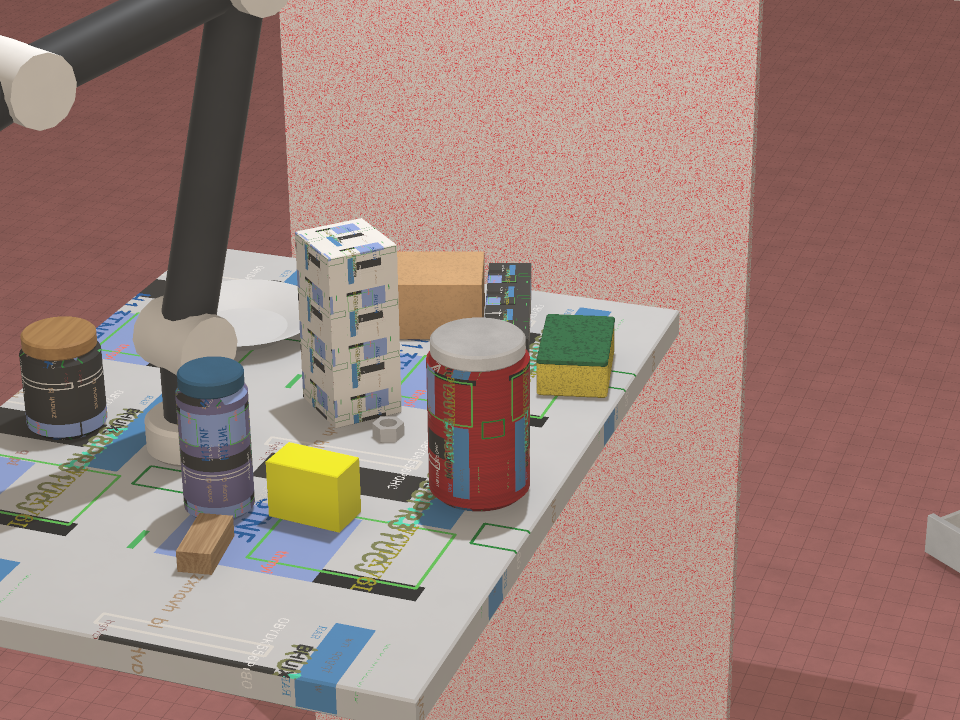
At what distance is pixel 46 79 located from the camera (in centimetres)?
177.3

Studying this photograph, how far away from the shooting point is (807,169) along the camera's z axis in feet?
16.888

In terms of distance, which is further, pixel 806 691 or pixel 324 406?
pixel 806 691

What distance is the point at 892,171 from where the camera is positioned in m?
5.130

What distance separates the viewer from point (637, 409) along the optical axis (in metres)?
2.664

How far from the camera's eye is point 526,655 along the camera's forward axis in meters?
2.875

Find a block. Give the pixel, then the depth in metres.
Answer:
(313,487), 1.873 metres

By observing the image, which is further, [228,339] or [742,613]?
[742,613]

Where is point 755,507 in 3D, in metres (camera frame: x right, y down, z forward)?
(0.465, 0.249, 3.712)

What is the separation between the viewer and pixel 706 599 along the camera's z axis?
274.3 centimetres

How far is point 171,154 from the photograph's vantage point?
528.3cm

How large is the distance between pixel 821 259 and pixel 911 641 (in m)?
1.476

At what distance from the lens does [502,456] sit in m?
1.887

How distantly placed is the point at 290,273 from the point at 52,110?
62.5 cm

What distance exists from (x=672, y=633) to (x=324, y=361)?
0.903 m

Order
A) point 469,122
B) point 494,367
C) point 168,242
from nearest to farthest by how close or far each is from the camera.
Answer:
1. point 494,367
2. point 469,122
3. point 168,242

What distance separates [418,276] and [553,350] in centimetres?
18.7

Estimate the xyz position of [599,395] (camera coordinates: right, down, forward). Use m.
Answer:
(0.114, 0.034, 2.104)
